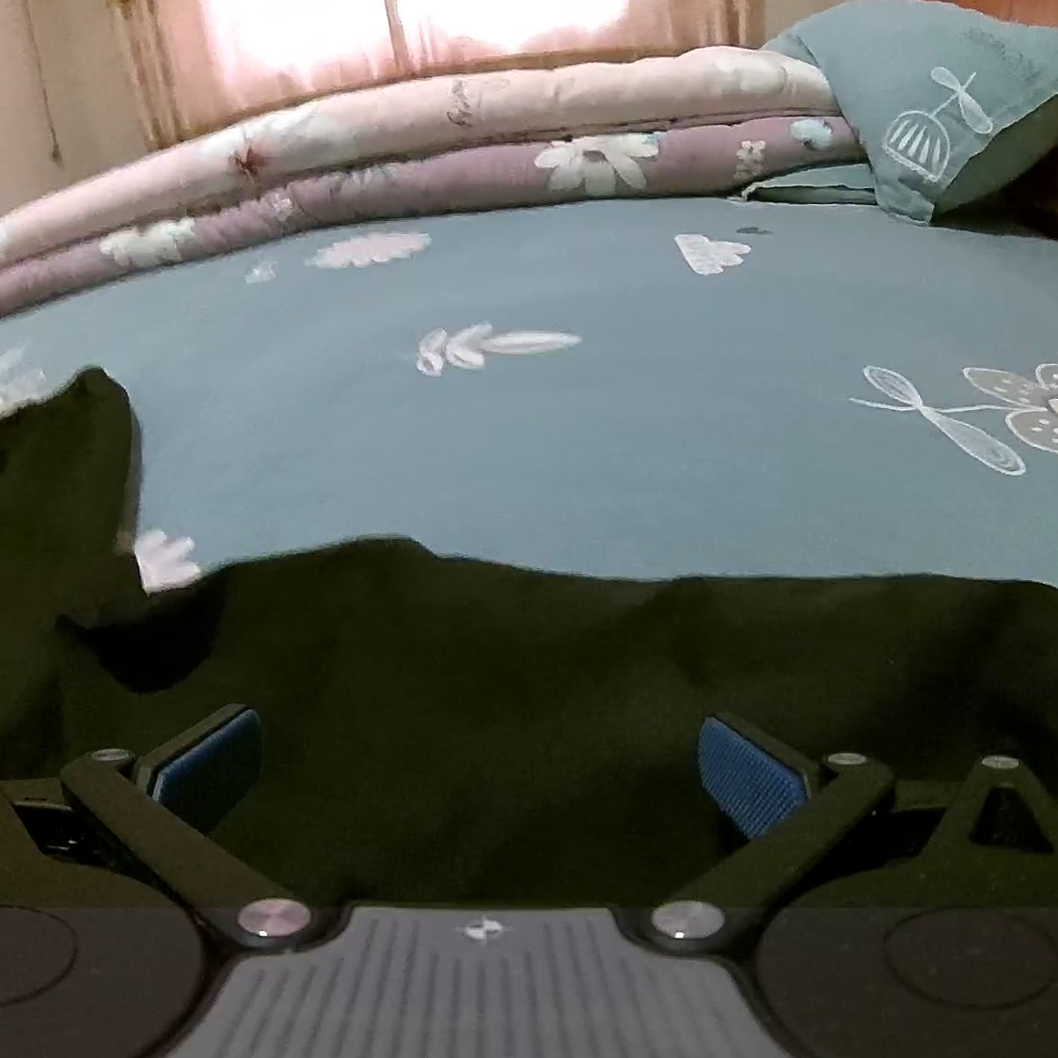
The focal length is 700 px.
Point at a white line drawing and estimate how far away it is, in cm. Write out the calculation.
Location: (462, 350)
Opposite edges: (416, 356), (560, 332)
Size in pixels = √((560 − 416)² + (356 − 332)²) = 146 px
Real size ≈ 10.1 cm
Distance from the camera = focal length × real size / size in pixels = 700 × 10.1 / 146 = 48.4 cm
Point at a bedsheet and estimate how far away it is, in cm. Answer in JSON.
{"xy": [629, 388], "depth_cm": 38.7}
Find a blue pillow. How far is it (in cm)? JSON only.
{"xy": [954, 100], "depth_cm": 55.7}
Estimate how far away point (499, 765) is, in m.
0.20
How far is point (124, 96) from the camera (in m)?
1.99
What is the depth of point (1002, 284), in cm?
48.3
